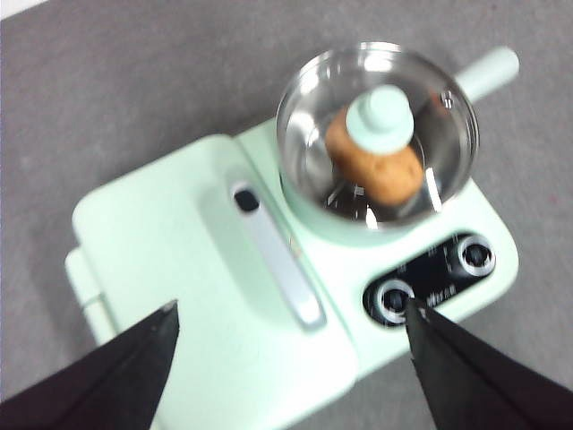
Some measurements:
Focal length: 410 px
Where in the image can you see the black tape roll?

I can't answer that: there isn't a black tape roll in the photo.

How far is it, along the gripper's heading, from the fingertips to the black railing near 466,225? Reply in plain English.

I can't find the black railing in this picture.

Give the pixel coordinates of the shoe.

This image doesn't seem to have a shoe in it.

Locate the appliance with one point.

225,296

